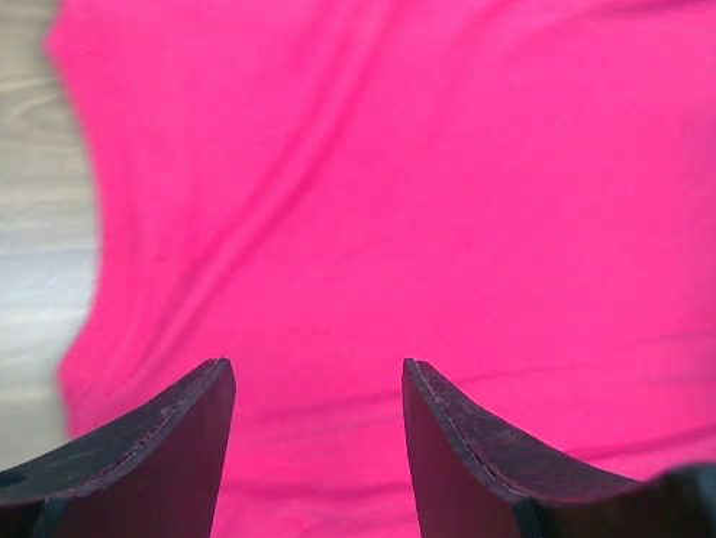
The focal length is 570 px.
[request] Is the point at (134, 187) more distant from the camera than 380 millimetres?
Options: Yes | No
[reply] No
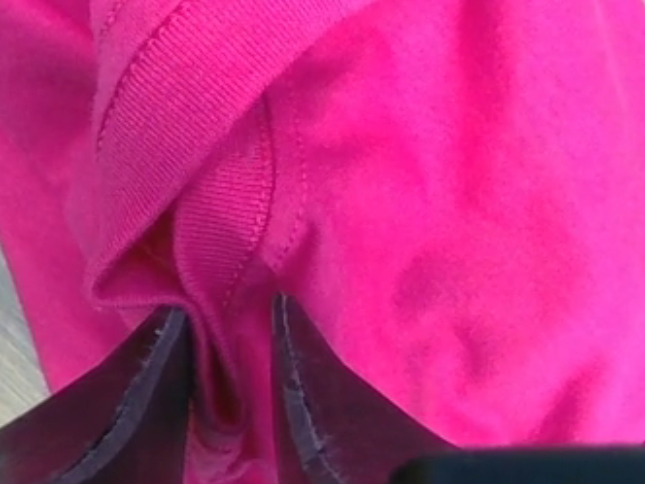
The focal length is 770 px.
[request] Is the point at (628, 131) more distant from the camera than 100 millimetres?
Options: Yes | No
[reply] Yes
